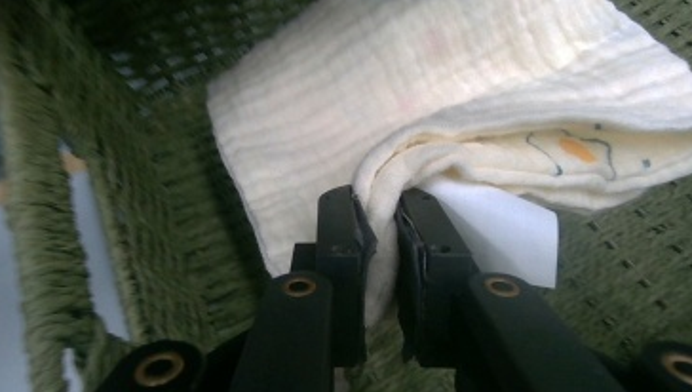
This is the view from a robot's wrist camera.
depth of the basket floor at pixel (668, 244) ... 19.7cm
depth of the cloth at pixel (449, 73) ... 15.0cm
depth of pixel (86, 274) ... 10.0cm
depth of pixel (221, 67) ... 26.3cm
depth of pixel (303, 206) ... 15.3cm
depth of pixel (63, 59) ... 16.5cm
